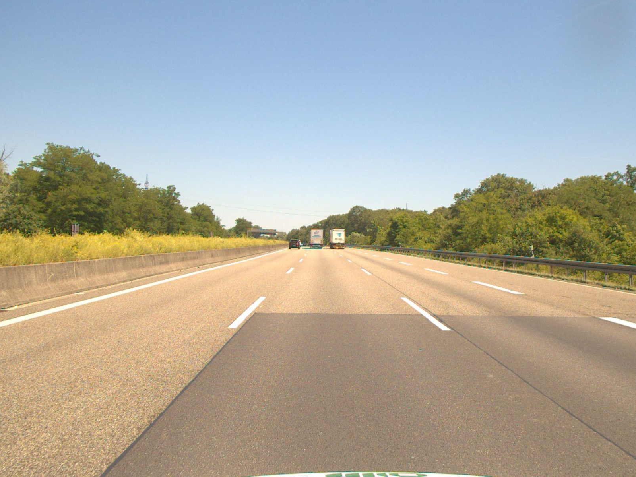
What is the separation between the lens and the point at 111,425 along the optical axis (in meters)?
5.26

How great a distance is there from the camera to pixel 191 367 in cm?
764

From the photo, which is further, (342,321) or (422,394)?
(342,321)

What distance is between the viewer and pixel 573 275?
27.8m

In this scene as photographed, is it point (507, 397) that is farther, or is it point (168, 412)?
point (507, 397)

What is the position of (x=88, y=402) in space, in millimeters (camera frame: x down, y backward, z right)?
(1442, -6030, -2117)

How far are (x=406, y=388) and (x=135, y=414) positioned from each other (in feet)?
8.84

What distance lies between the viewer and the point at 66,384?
22.5 ft

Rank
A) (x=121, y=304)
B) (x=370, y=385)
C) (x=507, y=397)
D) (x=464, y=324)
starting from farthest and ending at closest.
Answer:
(x=121, y=304) → (x=464, y=324) → (x=370, y=385) → (x=507, y=397)

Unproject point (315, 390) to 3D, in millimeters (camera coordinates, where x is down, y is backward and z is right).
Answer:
(1478, -6569, -29)

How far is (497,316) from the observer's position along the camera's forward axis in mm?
12988

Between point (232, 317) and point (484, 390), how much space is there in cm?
684

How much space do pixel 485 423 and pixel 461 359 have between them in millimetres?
2852

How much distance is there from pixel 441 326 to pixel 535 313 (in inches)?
135

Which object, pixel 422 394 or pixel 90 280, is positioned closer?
pixel 422 394

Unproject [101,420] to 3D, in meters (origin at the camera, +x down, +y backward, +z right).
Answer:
(1.45, -5.45, -1.81)

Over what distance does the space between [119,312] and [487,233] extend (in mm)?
44449

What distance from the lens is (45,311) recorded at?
13254 millimetres

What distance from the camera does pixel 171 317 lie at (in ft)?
40.9

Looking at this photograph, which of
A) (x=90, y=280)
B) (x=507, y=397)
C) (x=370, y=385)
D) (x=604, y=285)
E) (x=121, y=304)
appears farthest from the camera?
(x=604, y=285)

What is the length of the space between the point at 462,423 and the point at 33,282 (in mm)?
13035

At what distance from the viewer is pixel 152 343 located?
9.37 meters

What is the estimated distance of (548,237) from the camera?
41727 mm
